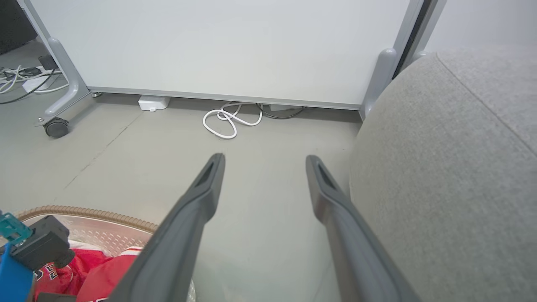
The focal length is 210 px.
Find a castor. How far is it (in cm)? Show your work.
Pixel: (55, 127)
Opposite edges: (52, 118), (61, 137)
Size in the image = √((61 - 52)² + (137 - 118)²) = 21 px
Actual size ≈ 6.1 cm
Depth = focal length × actual size / size in the image = 210 × 6.1 / 21 = 61.0 cm
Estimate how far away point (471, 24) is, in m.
0.420
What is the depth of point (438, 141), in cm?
16.5
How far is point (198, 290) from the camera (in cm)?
34.8
